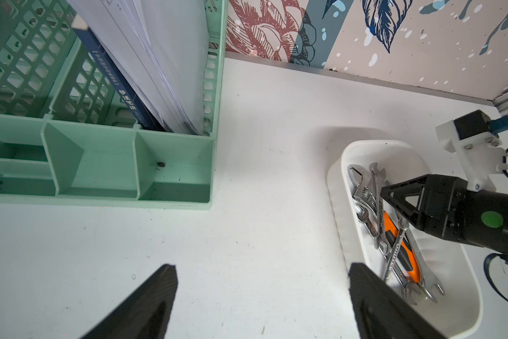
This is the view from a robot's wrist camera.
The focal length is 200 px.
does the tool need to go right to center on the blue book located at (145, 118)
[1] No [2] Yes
1
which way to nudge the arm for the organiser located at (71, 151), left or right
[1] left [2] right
1
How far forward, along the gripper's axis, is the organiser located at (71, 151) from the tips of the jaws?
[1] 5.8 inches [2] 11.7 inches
1
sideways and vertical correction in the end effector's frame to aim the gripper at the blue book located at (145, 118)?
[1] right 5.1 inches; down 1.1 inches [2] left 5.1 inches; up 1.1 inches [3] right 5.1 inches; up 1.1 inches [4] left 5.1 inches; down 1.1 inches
2
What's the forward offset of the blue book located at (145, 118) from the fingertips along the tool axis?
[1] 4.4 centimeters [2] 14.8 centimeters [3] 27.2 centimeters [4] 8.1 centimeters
2
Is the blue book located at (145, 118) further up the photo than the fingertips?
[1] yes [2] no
1
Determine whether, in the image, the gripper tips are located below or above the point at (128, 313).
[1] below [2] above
2
